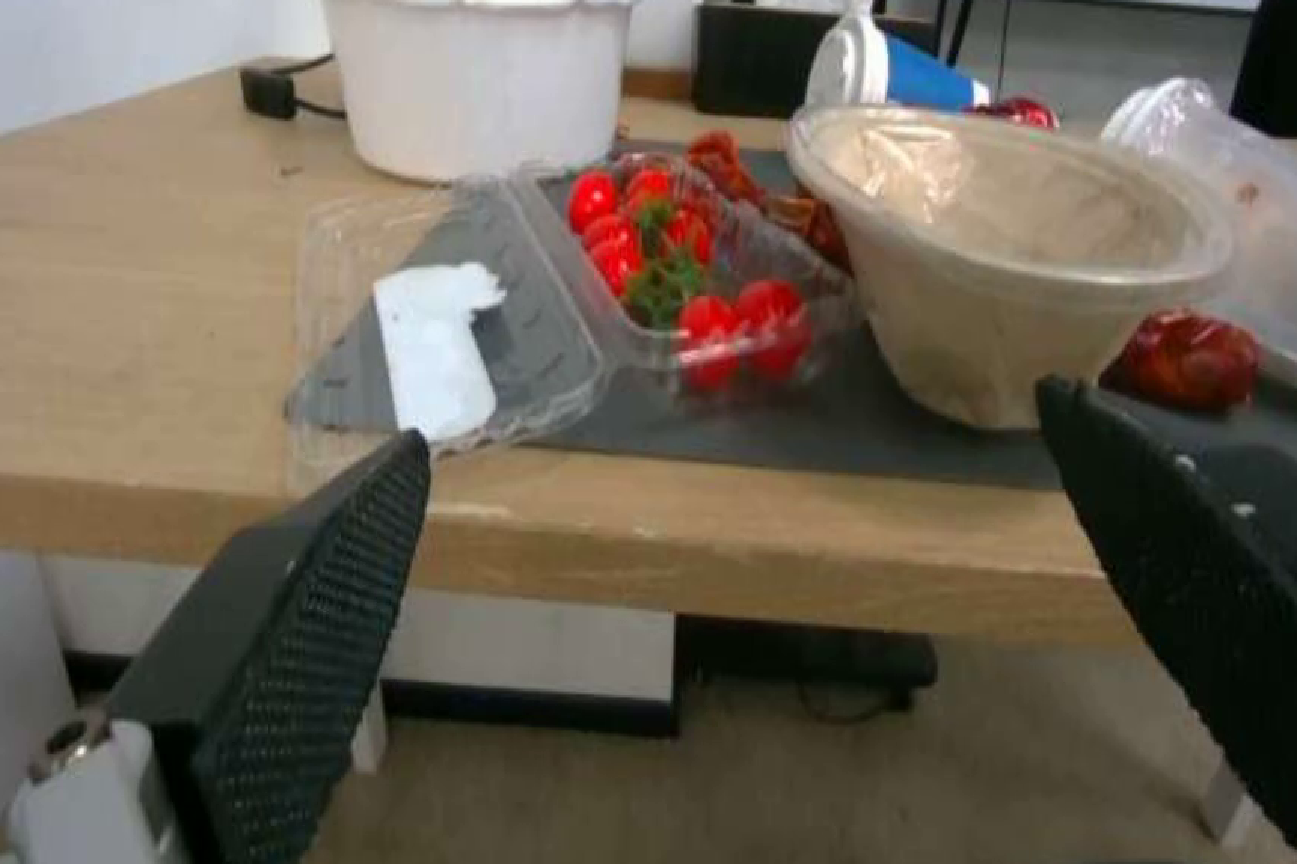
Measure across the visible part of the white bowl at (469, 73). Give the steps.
Actual size ~ 18.5 cm
Endpoints: (342, 77), (622, 70)
Size in pixels = sqrt((622 - 342)**2 + (77 - 70)**2) = 280 px
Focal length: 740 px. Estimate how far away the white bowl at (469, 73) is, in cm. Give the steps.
Depth = focal length * actual size / size in pixels = 740 * 18.5 / 280 = 48.9 cm
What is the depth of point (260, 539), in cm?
8.8
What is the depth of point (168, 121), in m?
0.58
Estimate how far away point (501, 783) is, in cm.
105.3
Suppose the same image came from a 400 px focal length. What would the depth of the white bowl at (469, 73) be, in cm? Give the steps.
Depth = focal length * actual size / size in pixels = 400 * 18.5 / 280 = 26.4 cm
